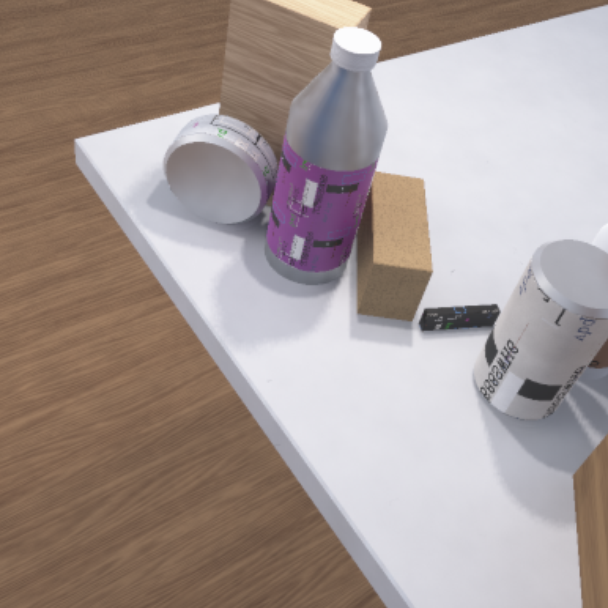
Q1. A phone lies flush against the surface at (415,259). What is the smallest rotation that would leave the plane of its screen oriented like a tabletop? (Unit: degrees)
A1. approximately 1°

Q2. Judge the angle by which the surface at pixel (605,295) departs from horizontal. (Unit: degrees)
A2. approximately 0°

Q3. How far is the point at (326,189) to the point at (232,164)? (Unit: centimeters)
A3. approximately 9 cm

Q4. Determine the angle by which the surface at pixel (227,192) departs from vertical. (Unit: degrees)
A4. approximately 0°

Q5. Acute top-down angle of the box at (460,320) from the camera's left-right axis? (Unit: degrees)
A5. approximately 12°

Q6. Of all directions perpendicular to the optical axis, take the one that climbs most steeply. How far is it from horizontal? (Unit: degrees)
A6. approximately 41°

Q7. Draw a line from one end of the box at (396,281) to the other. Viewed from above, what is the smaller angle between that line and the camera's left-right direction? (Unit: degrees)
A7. approximately 88°

